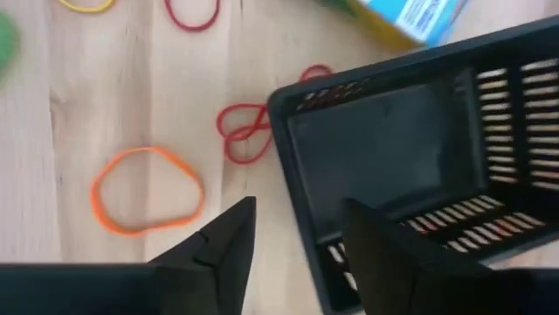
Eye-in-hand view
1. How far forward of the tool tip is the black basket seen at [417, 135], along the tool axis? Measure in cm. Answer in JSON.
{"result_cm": 8.3}
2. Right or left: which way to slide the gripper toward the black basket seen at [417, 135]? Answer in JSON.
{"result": "right"}
